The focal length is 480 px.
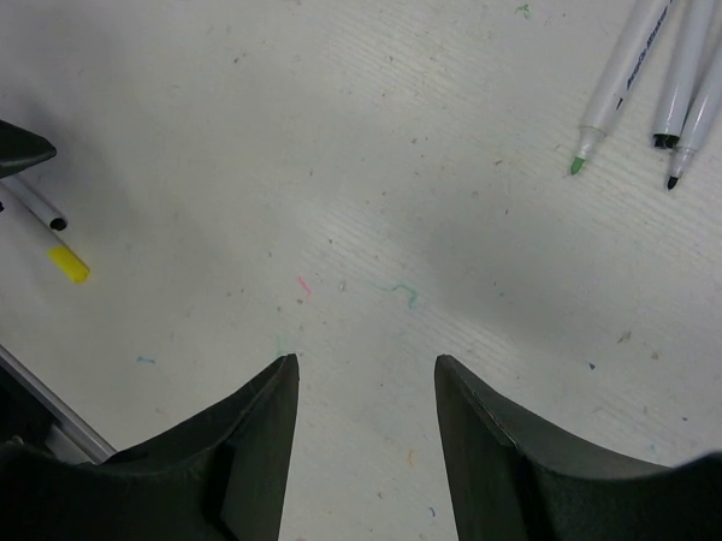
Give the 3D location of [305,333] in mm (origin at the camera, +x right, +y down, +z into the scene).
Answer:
(-33, 37, 280)

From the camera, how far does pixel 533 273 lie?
0.748ft

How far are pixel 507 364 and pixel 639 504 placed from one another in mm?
204

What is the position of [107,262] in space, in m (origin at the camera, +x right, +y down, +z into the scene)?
(-0.177, -0.005, 0.331)

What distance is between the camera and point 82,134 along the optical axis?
1.068 feet

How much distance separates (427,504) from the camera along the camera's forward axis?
0.26m

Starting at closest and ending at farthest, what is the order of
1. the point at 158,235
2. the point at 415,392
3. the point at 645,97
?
the point at 645,97 < the point at 415,392 < the point at 158,235

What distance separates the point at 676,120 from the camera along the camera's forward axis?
193 mm

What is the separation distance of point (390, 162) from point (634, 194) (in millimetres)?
116

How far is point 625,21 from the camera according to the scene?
0.661ft

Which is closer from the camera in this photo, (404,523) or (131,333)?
(404,523)

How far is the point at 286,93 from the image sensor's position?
26.5cm

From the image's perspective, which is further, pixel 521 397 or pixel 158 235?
pixel 158 235

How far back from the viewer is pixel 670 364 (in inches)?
8.30

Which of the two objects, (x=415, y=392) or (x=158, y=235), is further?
(x=158, y=235)

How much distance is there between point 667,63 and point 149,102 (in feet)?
0.93

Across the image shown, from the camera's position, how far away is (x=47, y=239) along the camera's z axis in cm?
35.1

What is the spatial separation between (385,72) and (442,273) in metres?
0.11

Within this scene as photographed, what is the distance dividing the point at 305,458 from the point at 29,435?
0.798 ft

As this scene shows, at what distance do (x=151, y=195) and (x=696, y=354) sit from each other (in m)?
0.32

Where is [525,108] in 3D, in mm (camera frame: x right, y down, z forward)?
(77, -76, 221)

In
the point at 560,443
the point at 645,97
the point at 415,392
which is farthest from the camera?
the point at 415,392

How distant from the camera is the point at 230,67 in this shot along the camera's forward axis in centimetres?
27.6
